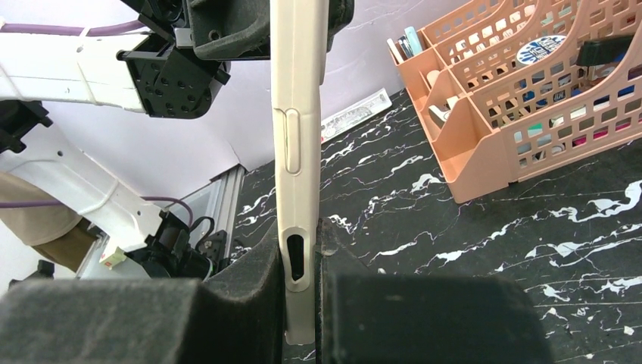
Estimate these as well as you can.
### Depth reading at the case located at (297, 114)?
3.3 inches

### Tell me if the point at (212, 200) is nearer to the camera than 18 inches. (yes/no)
no

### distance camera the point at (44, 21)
22.5 inches

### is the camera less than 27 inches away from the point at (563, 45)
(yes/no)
yes

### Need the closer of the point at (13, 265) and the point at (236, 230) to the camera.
the point at (236, 230)

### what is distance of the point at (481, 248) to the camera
14.2 inches

